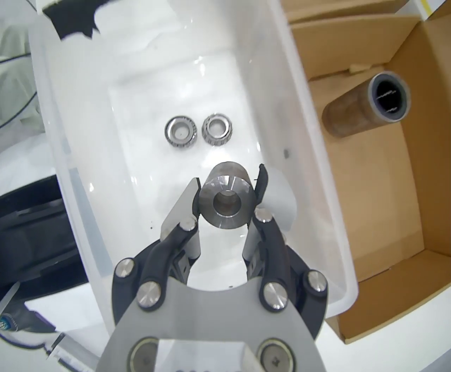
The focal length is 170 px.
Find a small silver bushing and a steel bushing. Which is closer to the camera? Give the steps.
Small silver bushing: at (221, 190), depth: about 11.1 cm
Steel bushing: at (216, 128), depth: about 20.5 cm
Comparison: 11.1 < 20.5
Answer: small silver bushing
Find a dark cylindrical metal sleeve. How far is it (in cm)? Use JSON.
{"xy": [375, 93], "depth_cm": 14.6}
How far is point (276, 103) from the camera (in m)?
0.155
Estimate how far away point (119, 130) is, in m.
0.208
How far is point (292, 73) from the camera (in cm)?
12.1
